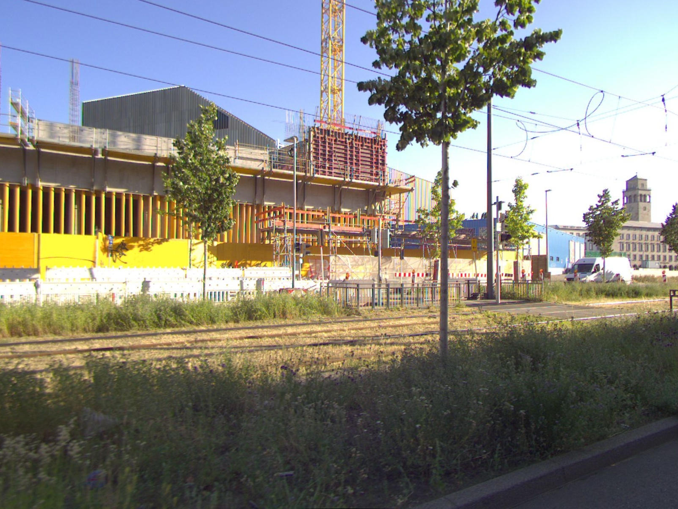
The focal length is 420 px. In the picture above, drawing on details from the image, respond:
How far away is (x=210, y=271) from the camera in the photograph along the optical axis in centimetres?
1653

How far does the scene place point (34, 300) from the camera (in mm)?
10092

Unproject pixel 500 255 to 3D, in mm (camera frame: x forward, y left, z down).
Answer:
(37564, -14660, 117)

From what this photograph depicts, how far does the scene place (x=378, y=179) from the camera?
104 feet

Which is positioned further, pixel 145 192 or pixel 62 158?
pixel 145 192

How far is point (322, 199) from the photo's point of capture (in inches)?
1240

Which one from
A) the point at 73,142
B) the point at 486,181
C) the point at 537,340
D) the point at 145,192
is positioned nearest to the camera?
the point at 537,340

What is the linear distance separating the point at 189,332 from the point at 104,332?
6.04 feet

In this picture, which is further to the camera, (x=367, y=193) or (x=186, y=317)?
(x=367, y=193)

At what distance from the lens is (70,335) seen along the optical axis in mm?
9001

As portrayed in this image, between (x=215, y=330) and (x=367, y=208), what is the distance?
80.9ft

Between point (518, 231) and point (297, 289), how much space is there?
78.9ft

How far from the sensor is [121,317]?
406 inches

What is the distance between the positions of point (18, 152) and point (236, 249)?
12.2 meters

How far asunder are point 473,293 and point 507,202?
16.6 m

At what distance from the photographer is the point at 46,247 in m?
17.3

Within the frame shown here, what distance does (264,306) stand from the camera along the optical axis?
1283 centimetres

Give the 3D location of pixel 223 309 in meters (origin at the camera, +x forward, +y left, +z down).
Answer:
(11.74, 3.23, 1.47)

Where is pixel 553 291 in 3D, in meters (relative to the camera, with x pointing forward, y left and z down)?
(20.20, -10.52, 1.74)

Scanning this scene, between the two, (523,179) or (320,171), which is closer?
(320,171)

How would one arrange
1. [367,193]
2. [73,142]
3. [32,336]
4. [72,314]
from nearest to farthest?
[32,336] → [72,314] → [73,142] → [367,193]

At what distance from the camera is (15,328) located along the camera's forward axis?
9.51 meters

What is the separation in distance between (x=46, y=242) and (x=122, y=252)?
4.20 meters
